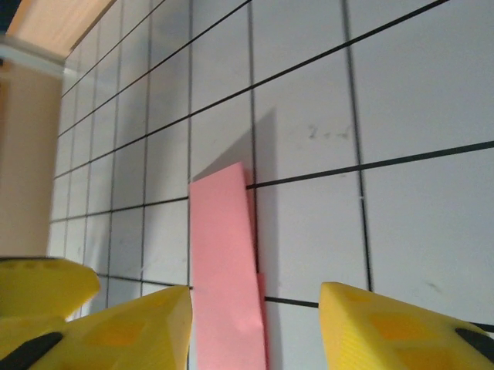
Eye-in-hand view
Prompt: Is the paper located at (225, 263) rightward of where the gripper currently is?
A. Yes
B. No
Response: B

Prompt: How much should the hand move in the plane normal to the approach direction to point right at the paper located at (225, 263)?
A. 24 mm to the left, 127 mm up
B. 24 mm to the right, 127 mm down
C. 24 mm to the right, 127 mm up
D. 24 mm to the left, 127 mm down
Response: D

